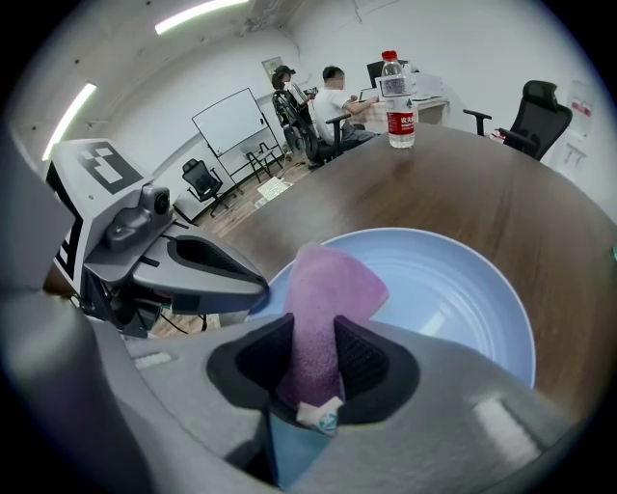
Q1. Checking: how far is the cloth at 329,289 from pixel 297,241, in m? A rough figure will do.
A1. 0.12 m

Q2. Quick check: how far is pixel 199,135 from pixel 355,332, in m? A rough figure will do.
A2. 3.85 m

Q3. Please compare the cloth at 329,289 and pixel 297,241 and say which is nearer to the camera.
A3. The cloth at 329,289

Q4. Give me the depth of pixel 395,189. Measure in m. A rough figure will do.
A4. 0.22 m

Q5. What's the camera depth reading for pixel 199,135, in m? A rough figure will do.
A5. 2.14 m

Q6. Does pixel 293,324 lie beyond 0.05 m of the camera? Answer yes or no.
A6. Yes

